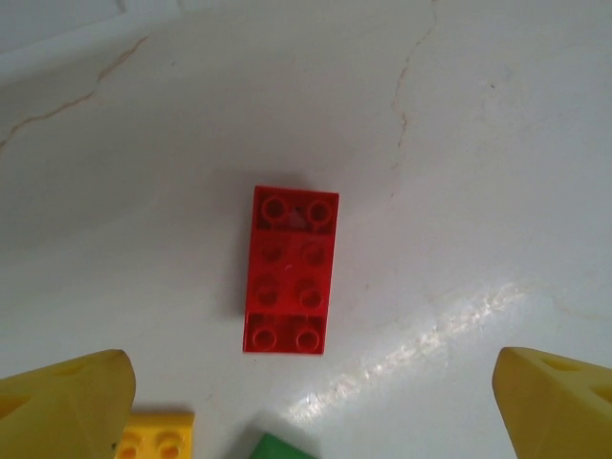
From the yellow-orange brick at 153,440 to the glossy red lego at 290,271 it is 90 millimetres.
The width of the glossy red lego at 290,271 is 31 millimetres.
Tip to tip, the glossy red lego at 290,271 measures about 63 millimetres.
